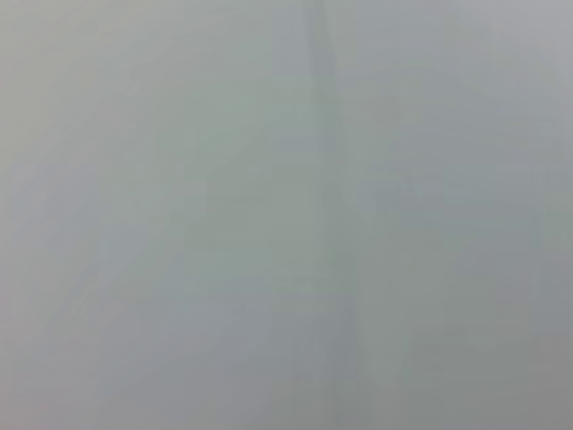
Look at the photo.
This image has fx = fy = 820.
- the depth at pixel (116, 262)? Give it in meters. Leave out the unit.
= 0.389
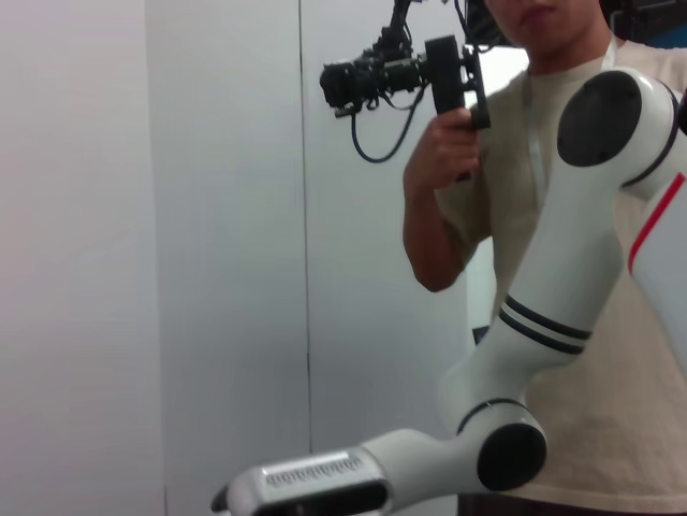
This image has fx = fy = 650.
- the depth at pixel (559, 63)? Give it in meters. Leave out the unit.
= 0.882
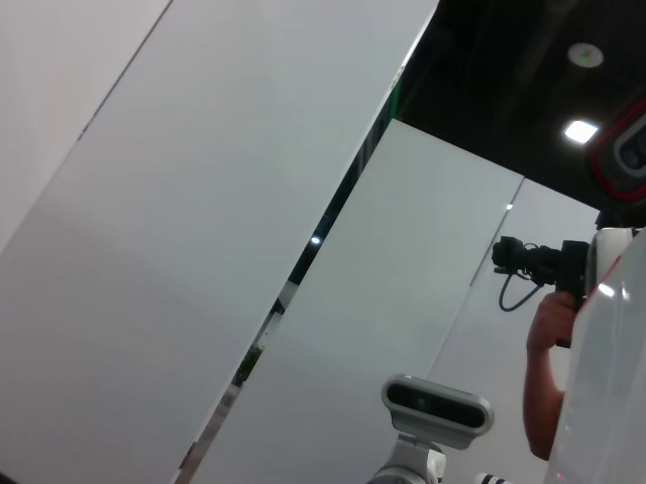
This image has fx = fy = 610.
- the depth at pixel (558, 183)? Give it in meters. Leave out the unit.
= 3.989
